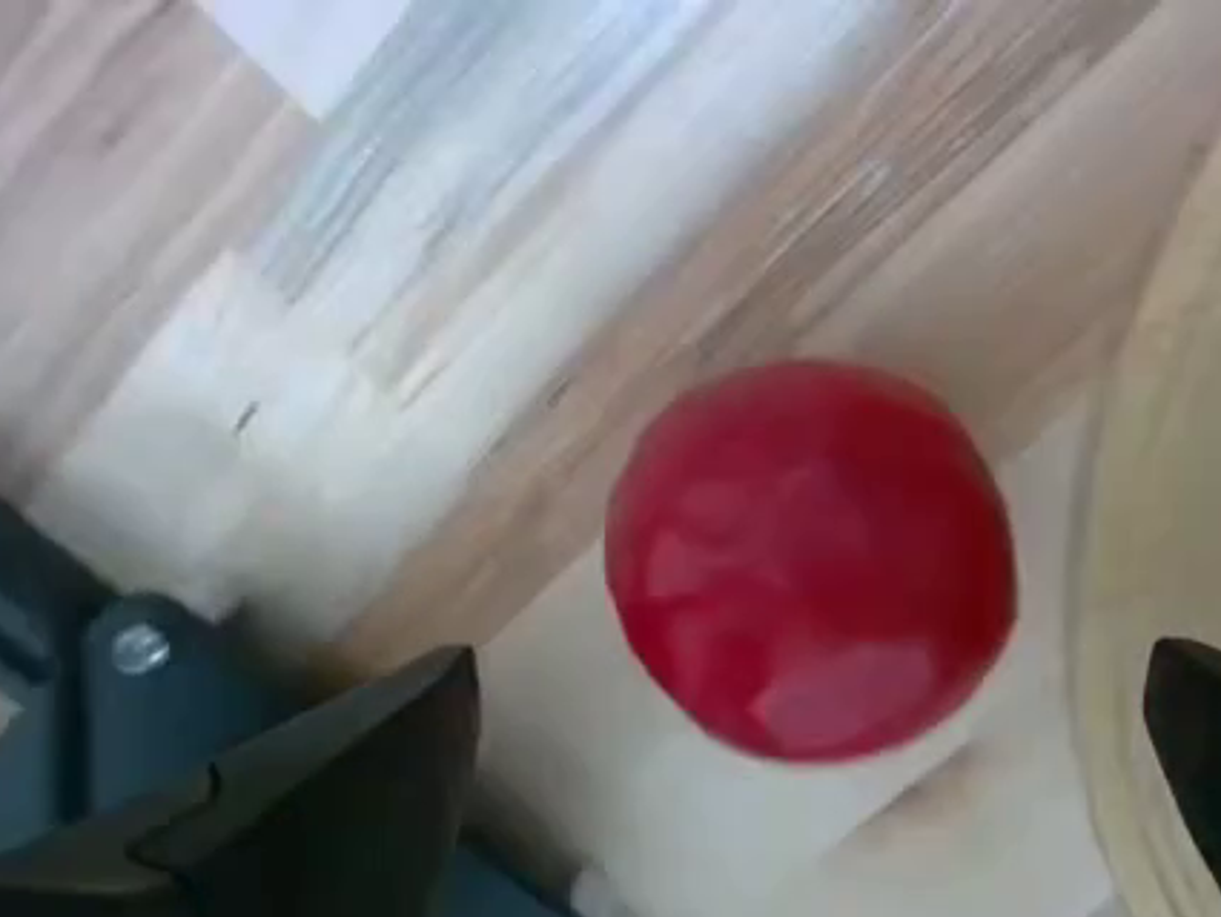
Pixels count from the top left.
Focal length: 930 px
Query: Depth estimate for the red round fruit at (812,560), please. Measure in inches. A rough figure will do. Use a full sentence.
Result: The z-distance from the camera to the red round fruit at (812,560) is 5 in.
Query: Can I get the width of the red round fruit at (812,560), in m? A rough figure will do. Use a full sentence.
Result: The breadth of the red round fruit at (812,560) is about 0.07 m.
